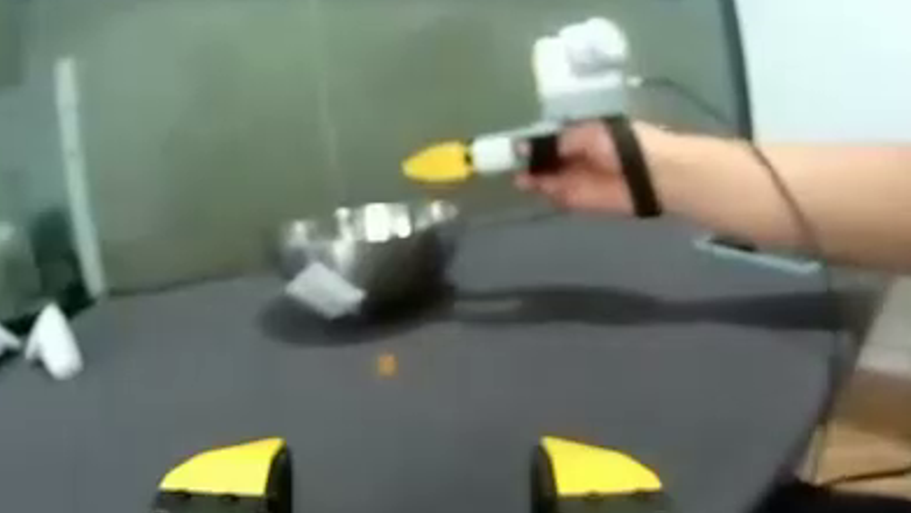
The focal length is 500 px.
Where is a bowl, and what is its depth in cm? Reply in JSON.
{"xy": [364, 255], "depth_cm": 40.3}
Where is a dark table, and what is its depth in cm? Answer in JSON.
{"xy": [634, 367], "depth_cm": 29.9}
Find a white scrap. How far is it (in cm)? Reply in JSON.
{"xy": [322, 294], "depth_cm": 42.4}
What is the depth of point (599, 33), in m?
0.34
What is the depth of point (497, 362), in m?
0.34
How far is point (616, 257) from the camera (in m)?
0.54
